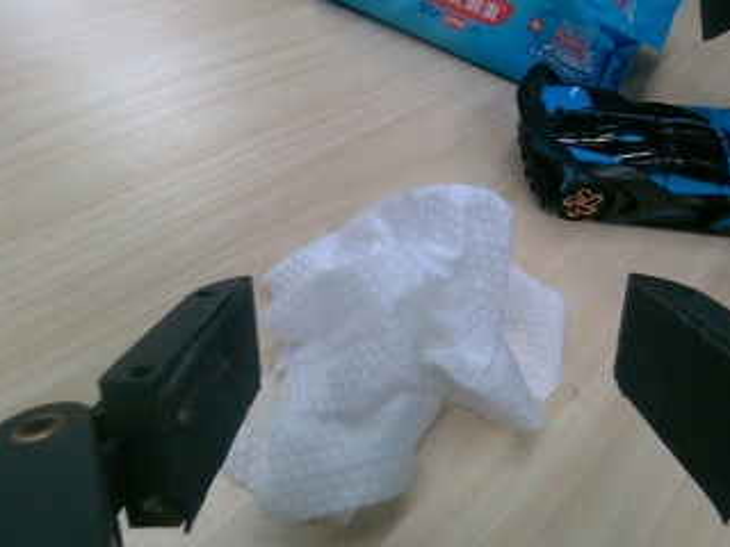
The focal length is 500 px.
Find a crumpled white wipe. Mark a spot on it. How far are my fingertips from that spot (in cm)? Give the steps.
Where the fingertips would meet: pixel (435, 301), depth ≈ 11.2 cm
Crumpled white wipe: pixel (409, 343), depth ≈ 12.9 cm
Ahead = object depth - fingertip depth = 12.9 - 11.2 = 1.7 cm
Right of the fingertips ≈ -0.5 cm
Down from the fingertips ≈ 1.2 cm
Straight-line distance = √(ahead² + right² + down²) = √(1.7² + (-0.5)² + 1.2²) = 2.1 cm
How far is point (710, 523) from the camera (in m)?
0.149
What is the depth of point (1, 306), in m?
0.156
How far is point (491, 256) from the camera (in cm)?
14.2
